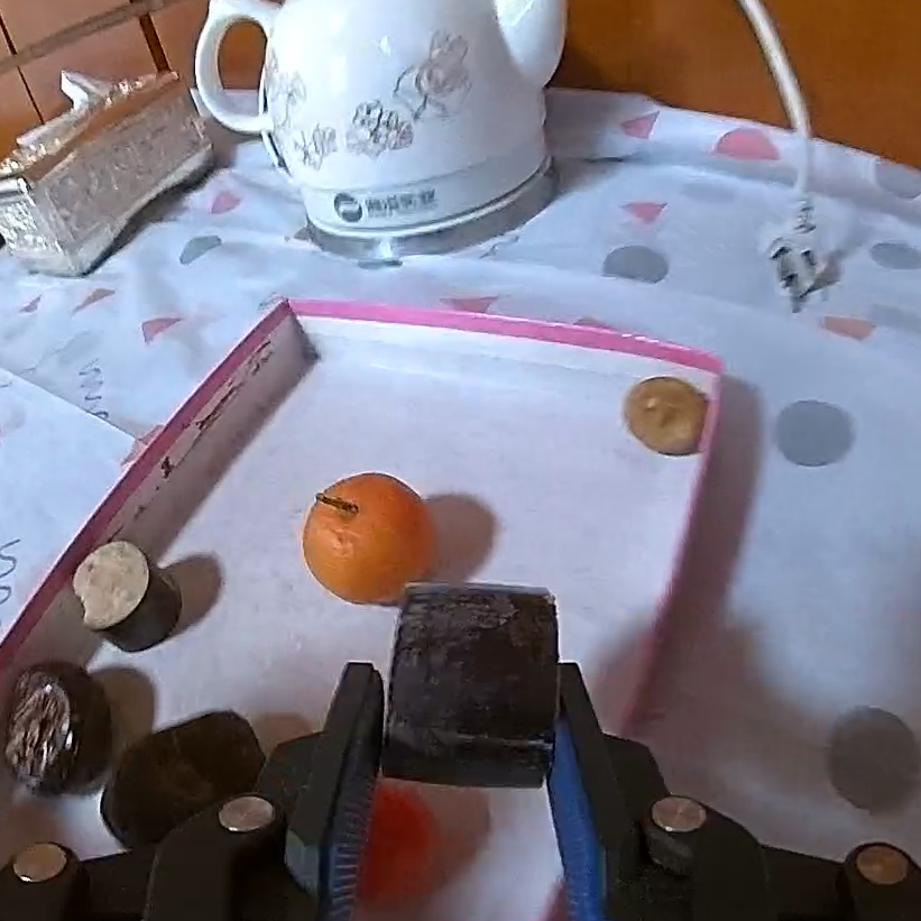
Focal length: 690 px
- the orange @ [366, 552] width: 4.0 centimetres
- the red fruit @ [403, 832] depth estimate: 14.6 centimetres
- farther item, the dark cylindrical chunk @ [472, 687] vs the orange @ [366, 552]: the orange
